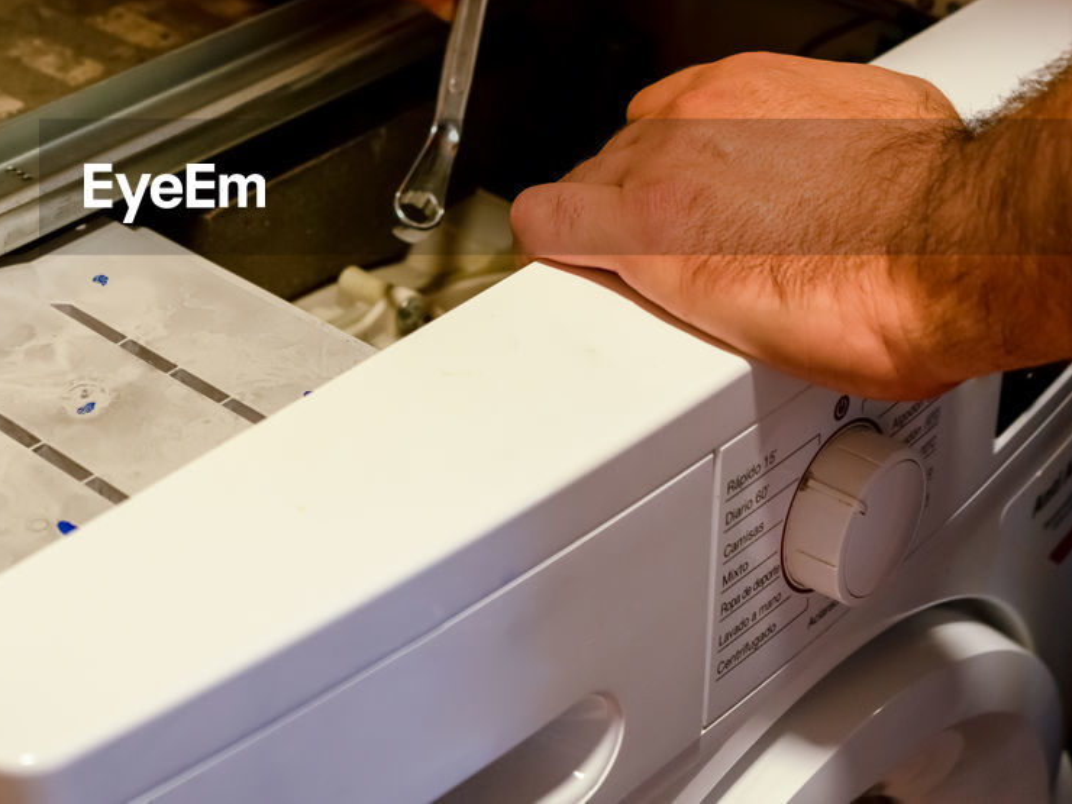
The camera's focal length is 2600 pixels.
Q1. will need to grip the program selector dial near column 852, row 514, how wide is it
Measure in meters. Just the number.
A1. 0.063

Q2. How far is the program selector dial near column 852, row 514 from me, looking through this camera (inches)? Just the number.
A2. 38.1

